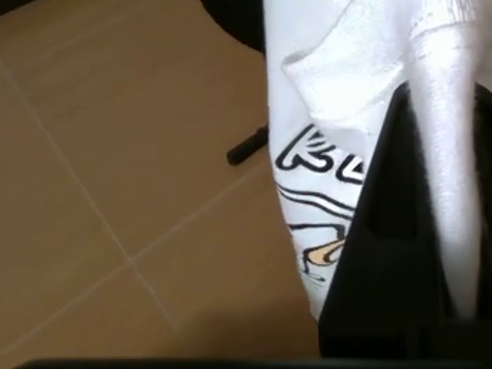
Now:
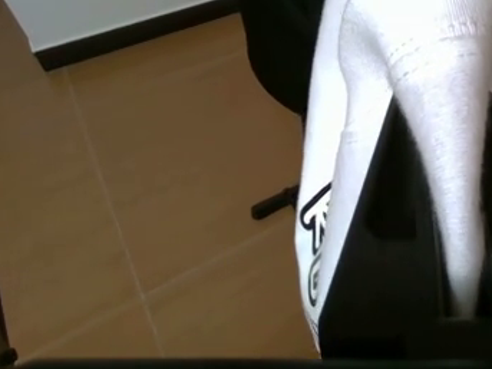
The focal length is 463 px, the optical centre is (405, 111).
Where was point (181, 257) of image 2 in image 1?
[162, 215]
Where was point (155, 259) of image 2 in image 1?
[135, 220]
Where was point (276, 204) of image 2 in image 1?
[251, 147]
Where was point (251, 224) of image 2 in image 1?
[229, 171]
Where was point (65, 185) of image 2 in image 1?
[16, 158]
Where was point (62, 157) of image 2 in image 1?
[4, 127]
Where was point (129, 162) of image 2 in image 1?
[83, 123]
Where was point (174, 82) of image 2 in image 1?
[114, 28]
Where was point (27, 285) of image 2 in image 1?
[1, 267]
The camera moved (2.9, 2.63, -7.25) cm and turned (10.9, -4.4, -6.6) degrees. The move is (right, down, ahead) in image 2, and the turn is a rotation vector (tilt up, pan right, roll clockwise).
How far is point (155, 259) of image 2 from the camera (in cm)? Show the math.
Match in image 1: (135, 220)
Lens distortion: small
Corrected for the turn = (135, 220) rotated by (-10.9, 4.4, 6.6) degrees = (151, 280)
Shift in y = 280 − 259 = 21 px
Pixels from centre = 280 − 111 = 169 px
Depth = (focal length × move down − pixels from centre × move ahead) ÷ shift = (463 × 2.63 − 169 × (-7.25)) ÷ 21 = (1217.69 − (-1225.25)) ÷ 21 = 2442.94 ÷ 21 = 116.3 cm
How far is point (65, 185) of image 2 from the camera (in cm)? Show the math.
Match in image 1: (16, 158)
Lens distortion: too large to triangulate
Estimated depth ≈ 126.0 cm
